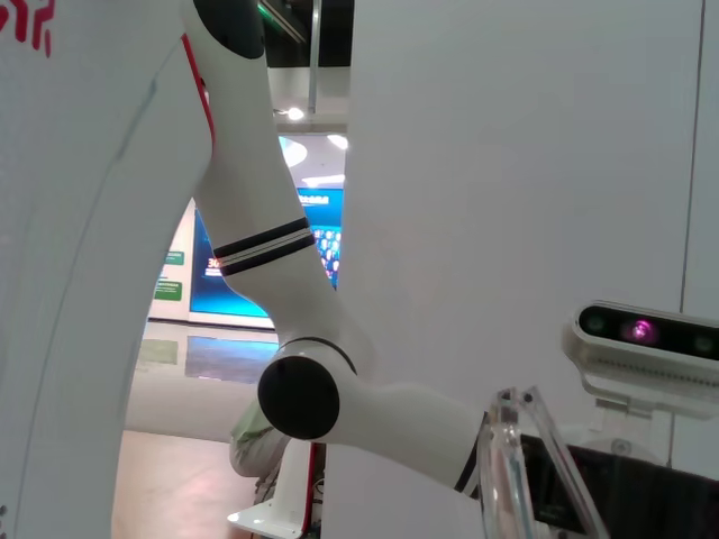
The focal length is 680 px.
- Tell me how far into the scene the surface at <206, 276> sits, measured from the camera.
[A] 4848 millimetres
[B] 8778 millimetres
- [A]
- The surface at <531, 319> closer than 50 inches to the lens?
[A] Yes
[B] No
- [A]
